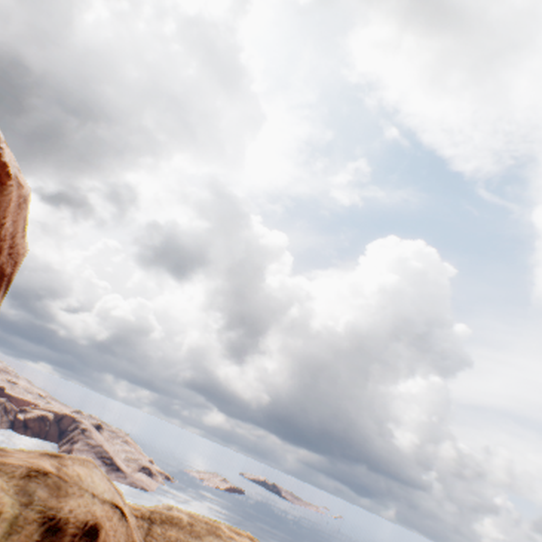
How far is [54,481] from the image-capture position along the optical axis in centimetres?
585

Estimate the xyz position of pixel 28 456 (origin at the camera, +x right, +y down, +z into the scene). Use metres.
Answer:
(-3.17, 2.39, 6.31)

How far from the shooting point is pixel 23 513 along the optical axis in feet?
16.3

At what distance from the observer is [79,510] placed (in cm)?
554

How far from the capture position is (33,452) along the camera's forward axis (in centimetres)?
663

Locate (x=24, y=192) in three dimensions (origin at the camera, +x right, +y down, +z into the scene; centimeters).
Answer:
(-316, -103, 597)

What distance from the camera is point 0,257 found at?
18.6ft

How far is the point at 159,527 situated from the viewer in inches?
347

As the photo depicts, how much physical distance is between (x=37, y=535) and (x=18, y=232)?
11.5 feet

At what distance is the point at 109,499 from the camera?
642 centimetres

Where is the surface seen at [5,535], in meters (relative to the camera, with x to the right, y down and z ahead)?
(-2.54, 2.49, 4.66)

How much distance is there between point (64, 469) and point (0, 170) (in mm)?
3963

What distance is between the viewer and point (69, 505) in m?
5.56

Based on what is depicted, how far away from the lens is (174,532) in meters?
8.88

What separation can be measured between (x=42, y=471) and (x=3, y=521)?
1.15 meters
